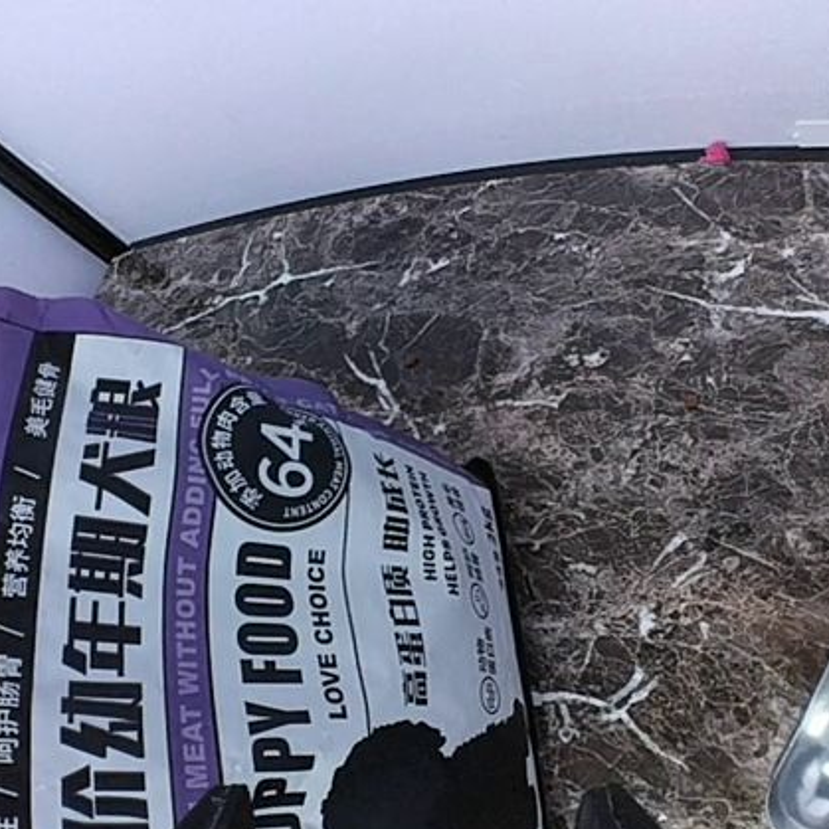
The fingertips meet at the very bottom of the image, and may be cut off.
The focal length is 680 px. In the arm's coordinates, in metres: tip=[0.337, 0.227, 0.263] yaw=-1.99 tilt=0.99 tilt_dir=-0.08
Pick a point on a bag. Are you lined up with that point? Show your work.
Bag: at (121, 574)
Going straight down, the gripper lands at: (653, 788)
Offset right in the picture ≈ -0.124 m
Offset up in the picture ≈ 0.067 m
Picture right, in the arm's axes = (cos(yaw), sin(yaw)) = (cos(-1.99), sin(-1.99)) = (-0.407, -0.913)
Picture up, in the arm's axes = (-sin(yaw), cos(yaw)) = (0.913, -0.407)
Move = offset right × picture right + offset up × picture up = -0.124 × (-0.407, -0.913) + 0.067 × (0.913, -0.407) = (0.112, 0.086) m
Goal = tip + move = (0.337, 0.227) + (0.112, 0.086) = (0.449, 0.313) m
Length of the move = √(0.112² + 0.086²) = 0.141 m
Lined up (within 0.02 m)? 0.141 ≥ 0.02, so no
